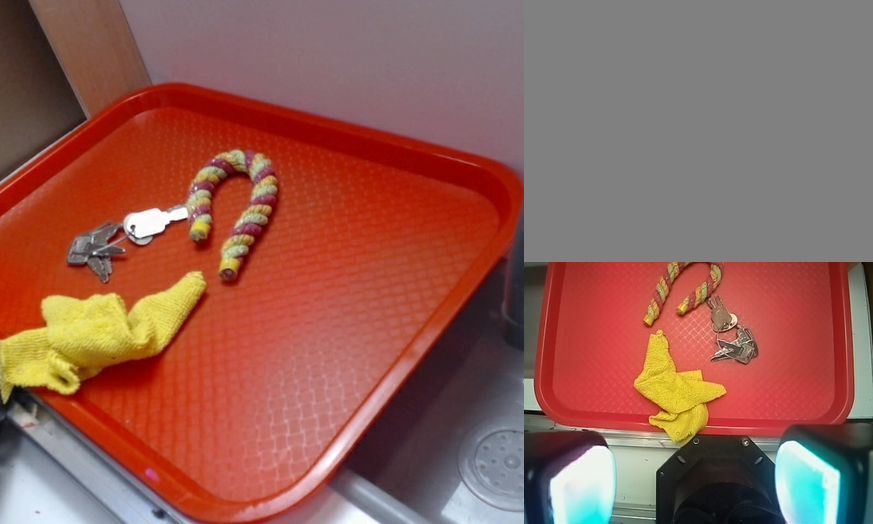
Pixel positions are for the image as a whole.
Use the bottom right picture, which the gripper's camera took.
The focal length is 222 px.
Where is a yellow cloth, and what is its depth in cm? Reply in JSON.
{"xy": [676, 391], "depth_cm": 28.6}
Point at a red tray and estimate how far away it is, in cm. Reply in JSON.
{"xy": [831, 322], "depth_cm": 30.7}
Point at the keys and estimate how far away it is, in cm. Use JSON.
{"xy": [734, 347], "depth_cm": 30.5}
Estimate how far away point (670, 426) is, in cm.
28.1
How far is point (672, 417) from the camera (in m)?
0.279
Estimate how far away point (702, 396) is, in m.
0.285
